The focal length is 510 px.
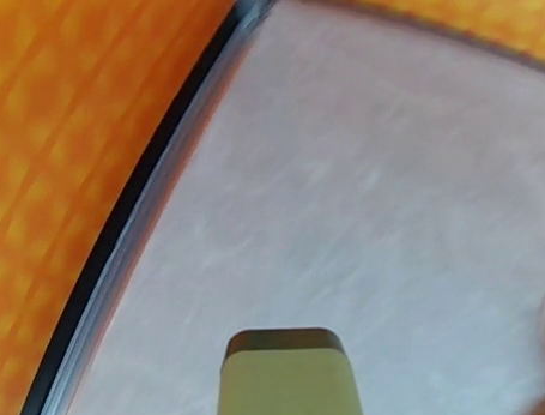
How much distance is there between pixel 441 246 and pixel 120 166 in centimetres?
32.4

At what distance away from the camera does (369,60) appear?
0.542 meters

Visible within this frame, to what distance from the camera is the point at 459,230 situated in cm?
45.5

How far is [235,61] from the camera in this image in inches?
22.13

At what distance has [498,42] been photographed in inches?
21.48

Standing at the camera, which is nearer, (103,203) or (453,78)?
(103,203)

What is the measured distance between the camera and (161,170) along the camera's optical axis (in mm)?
520

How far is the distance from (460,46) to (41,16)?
17.80 inches

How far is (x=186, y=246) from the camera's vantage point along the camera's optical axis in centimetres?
47.4

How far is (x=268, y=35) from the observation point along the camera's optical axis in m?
0.570

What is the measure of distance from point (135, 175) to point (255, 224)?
14.9cm

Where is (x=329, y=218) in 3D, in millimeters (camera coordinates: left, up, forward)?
(-54, -11, 472)

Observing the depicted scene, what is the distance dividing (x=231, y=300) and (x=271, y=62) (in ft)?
0.878

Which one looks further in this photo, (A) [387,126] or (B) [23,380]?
(A) [387,126]

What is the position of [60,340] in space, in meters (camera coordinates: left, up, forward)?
(0.212, -0.131, 0.458)

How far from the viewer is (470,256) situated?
0.444 m

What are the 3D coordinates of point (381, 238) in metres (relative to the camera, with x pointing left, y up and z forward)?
(-0.101, -0.028, 0.460)

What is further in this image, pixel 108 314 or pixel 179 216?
pixel 179 216

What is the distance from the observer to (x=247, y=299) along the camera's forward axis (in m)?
0.449

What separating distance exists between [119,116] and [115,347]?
21.8 centimetres

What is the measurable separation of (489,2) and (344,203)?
293 mm
